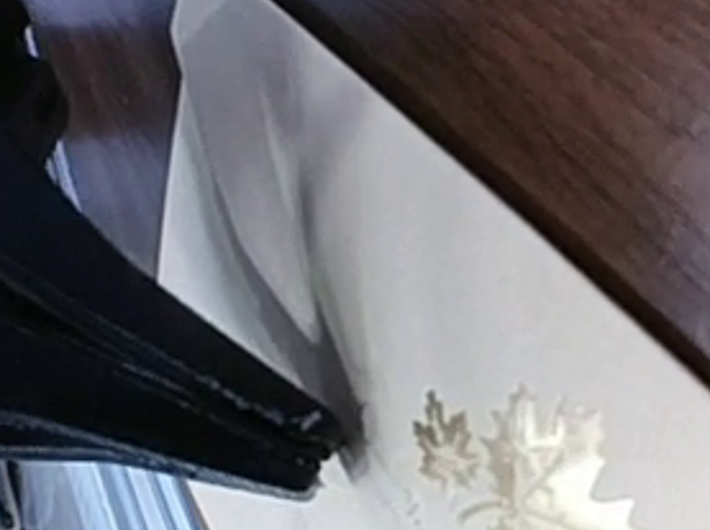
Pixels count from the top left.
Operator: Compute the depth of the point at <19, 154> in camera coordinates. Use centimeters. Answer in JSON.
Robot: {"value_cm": 9.6}
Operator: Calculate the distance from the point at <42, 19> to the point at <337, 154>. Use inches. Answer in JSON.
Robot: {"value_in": 11.4}
